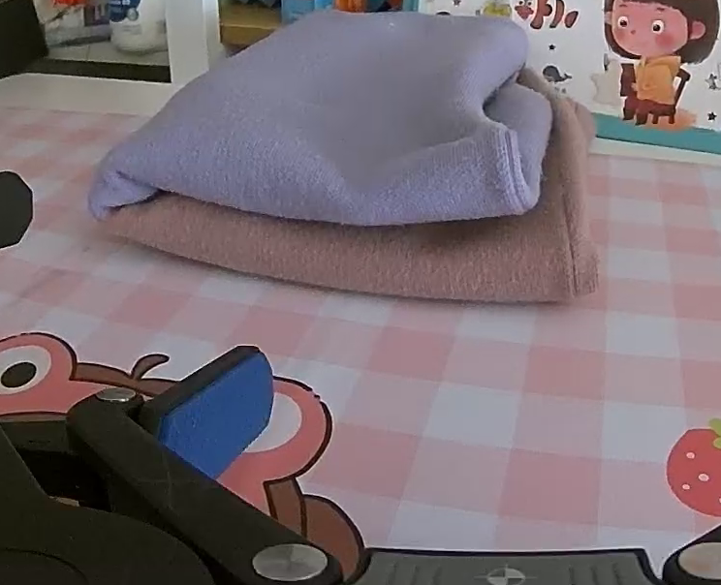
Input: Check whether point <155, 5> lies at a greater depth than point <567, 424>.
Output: yep
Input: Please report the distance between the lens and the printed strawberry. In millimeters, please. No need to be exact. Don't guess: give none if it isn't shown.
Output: 190 millimetres
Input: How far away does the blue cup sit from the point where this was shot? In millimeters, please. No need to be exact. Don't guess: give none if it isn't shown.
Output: none
